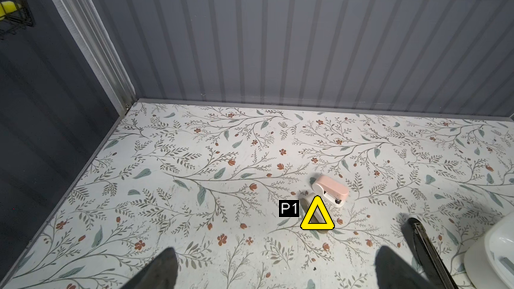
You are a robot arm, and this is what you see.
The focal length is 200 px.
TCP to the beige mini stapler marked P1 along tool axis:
19.1 cm
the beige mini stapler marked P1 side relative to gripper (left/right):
Right
